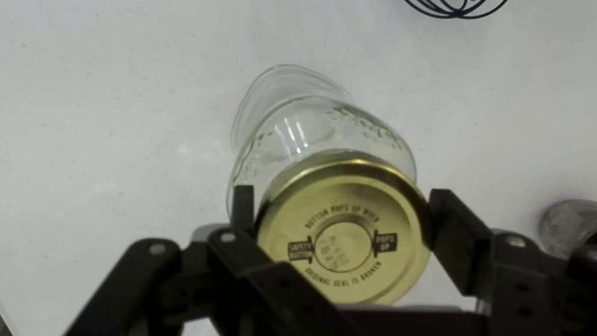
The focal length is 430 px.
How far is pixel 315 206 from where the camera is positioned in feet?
0.479

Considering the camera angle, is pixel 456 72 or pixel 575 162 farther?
pixel 575 162

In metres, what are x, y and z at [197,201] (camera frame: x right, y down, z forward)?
(-0.080, 0.026, 0.338)

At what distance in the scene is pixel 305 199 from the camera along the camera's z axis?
0.473 ft

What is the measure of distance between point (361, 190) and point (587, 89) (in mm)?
285

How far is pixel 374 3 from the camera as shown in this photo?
0.303m

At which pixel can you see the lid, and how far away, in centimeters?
[343,241], 15.1 centimeters

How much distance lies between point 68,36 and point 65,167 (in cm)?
9.6

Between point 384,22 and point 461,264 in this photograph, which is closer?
point 461,264

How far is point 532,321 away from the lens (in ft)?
0.288

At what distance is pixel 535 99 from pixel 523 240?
0.830 feet

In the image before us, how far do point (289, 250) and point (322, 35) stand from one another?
0.199 m

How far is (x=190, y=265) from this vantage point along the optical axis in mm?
114

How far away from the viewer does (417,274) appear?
0.523ft

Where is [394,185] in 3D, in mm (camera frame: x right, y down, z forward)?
(32, 6, 148)

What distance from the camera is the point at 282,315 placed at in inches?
3.33

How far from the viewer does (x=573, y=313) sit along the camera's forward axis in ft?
0.396
